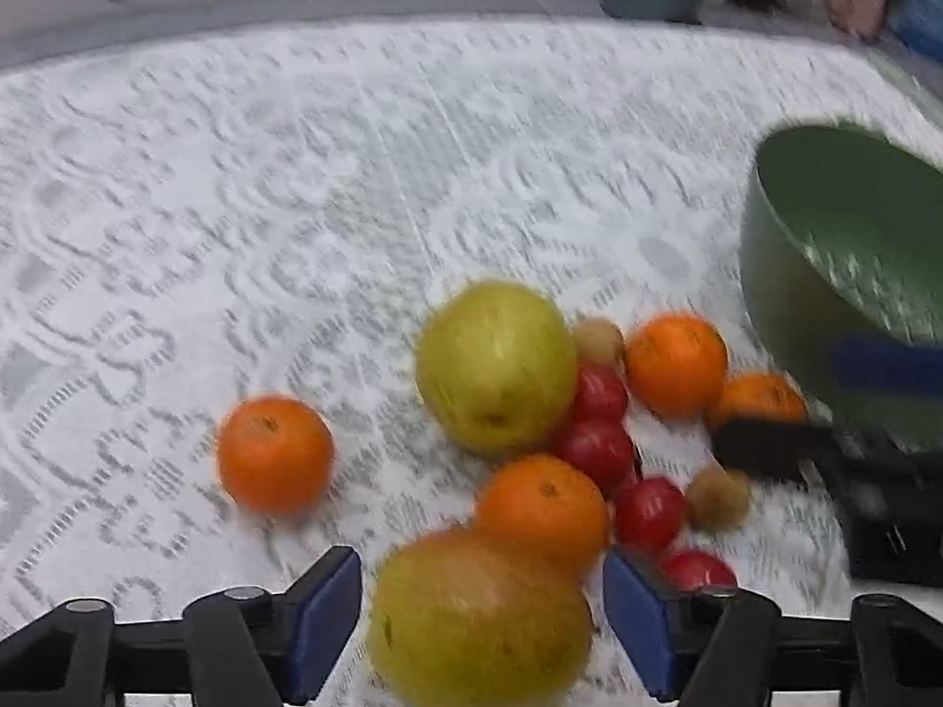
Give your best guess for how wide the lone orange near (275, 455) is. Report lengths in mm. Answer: 43
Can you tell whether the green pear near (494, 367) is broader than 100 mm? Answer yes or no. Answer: No
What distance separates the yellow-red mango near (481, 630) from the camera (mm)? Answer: 191
